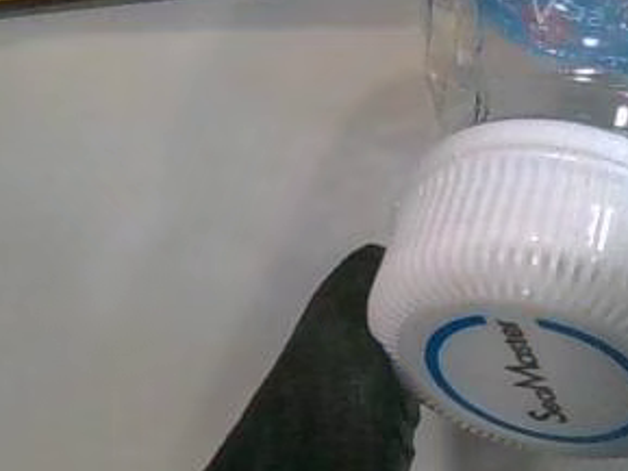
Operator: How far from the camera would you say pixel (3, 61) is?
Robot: 23.2 cm.
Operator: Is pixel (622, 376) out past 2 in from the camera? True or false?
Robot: True.
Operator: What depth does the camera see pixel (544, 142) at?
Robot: 6.5 cm.
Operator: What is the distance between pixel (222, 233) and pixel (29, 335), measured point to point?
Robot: 3.9 cm.
